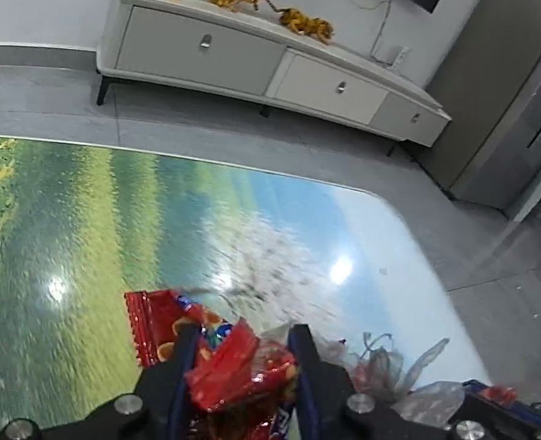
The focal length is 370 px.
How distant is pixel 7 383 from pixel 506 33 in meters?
2.326

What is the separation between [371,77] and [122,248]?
1556 millimetres

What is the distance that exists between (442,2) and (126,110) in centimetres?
173.1

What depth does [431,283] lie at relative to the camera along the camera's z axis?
0.315 m

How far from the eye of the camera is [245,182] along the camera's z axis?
296 mm

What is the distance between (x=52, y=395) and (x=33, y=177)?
14.3cm

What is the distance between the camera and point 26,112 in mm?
944

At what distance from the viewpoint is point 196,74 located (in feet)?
3.968

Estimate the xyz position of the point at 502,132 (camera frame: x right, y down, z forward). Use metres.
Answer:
(1.268, -0.482, 1.677)

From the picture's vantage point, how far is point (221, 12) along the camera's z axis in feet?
3.670

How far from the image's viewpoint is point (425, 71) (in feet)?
6.431

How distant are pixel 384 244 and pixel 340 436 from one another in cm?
26.9

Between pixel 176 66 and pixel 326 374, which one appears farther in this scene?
pixel 176 66

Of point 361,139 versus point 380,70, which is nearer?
point 380,70

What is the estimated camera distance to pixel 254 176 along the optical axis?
0.307m

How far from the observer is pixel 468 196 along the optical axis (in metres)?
2.005

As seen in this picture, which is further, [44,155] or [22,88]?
[22,88]

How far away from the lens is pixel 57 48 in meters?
1.156

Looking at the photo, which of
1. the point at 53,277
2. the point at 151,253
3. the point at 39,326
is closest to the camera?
the point at 39,326

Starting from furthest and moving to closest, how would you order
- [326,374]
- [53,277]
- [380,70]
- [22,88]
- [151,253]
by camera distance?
[380,70]
[22,88]
[151,253]
[53,277]
[326,374]

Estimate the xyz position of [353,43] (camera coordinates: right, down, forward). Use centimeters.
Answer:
(42.0, -87.6, 165.6)

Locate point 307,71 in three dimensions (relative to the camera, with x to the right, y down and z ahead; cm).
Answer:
(15.3, -59.0, 137.8)

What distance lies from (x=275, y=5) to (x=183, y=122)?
2.190ft
